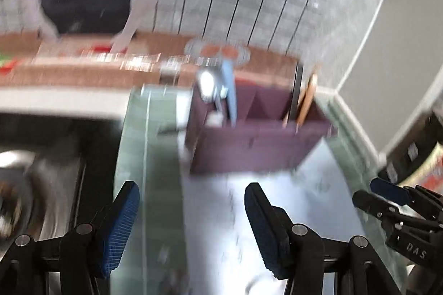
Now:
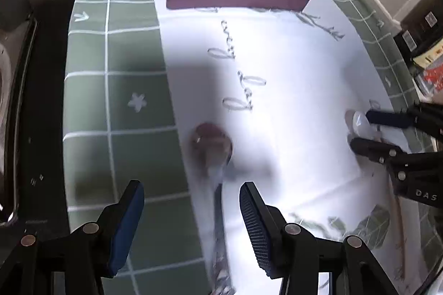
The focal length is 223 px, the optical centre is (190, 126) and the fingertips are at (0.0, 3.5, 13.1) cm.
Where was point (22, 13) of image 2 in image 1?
[75, 154]
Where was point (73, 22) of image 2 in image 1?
[118, 180]
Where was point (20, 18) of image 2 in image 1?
[73, 157]
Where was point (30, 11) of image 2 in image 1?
[80, 150]
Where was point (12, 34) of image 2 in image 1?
[67, 169]
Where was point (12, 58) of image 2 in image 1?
[68, 194]
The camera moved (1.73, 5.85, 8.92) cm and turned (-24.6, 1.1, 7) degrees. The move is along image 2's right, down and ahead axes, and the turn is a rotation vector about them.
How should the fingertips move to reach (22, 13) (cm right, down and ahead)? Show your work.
In image 1: (75, 154)
Lens distortion: too large to triangulate
Estimated depth: about 15.3 cm
Right of the camera: about -16.9 cm
Down from the camera: about -11.4 cm
From the fingertips = (right, down, depth) - fingertips = (-16.9, -11.4, 15.3) - (0.0, 3.5, 13.1) = (-16.9, -14.9, 2.2) cm
Is that point where the fingertips would close? no
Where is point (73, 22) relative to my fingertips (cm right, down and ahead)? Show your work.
In image 1: (118, 180)
Lens distortion: too large to triangulate
Estimated depth: about 17.0 cm
Right of the camera: about -10.9 cm
Down from the camera: about -9.7 cm
From the fingertips = (right, down, depth) - fingertips = (-10.9, -9.7, 17.0) - (0.0, 3.5, 13.1) = (-10.9, -13.2, 3.9) cm
Is that point where the fingertips would close? no
